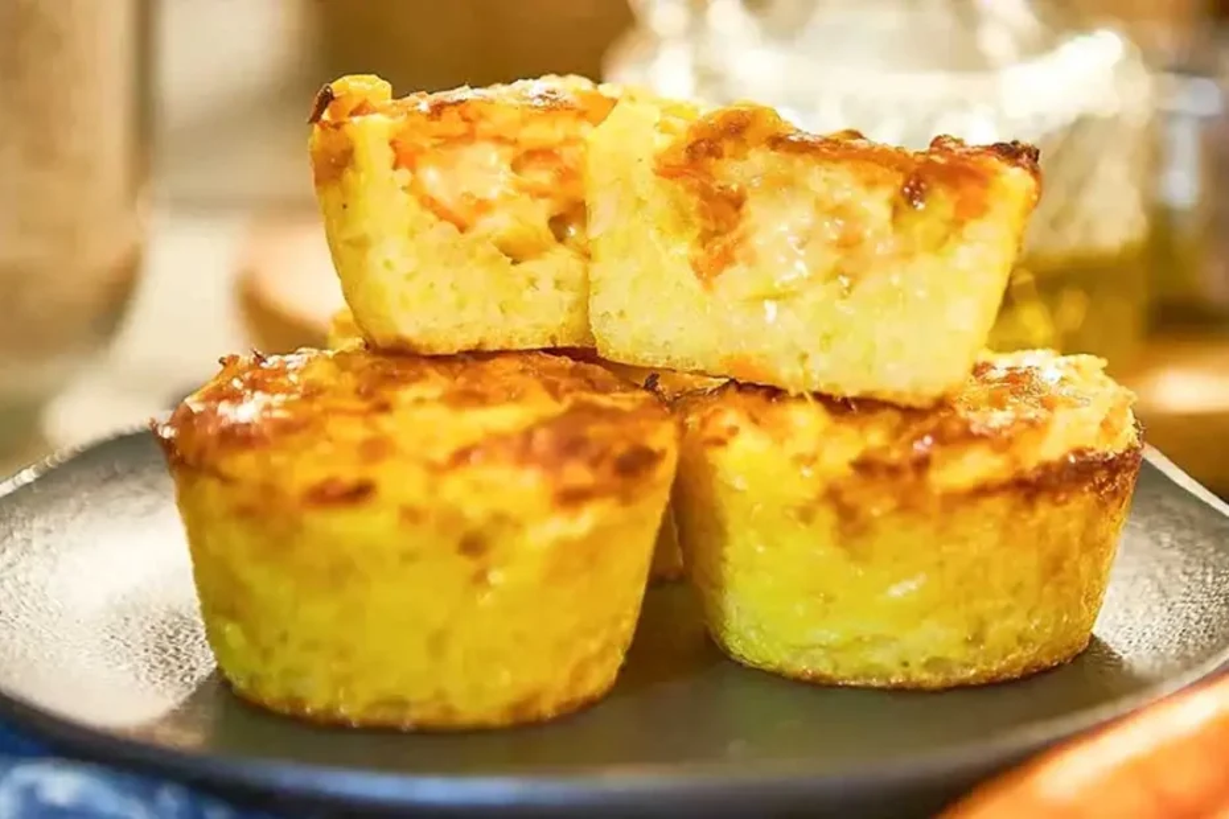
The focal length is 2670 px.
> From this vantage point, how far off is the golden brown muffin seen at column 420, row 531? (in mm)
Roughly 356 mm from the viewpoint.
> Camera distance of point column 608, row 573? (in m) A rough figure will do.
0.37 m, roughly.
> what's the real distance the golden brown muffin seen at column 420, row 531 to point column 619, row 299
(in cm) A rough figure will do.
Somewhere around 5 cm.
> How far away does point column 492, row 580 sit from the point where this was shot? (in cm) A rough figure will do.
The camera is 36 cm from point column 492, row 580.
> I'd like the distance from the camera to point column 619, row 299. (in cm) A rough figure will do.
It's about 39 cm away.
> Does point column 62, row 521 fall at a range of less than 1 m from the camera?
yep
